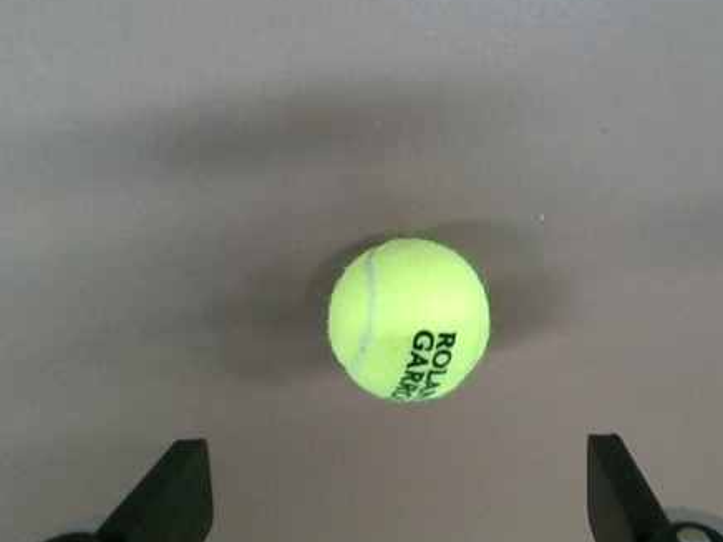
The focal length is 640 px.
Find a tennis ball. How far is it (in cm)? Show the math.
Pixel: (410, 309)
Edge pixels: (408, 239), (408, 400)
Size in the image = 400 - 239 = 161 px
Physical size: about 6.5 cm
Distance = focal length * physical size / size in the image = 640 * 6.5 / 161 = 25.8 cm
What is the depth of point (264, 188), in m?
0.286
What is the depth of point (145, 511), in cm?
11.7
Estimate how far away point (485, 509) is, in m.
0.342
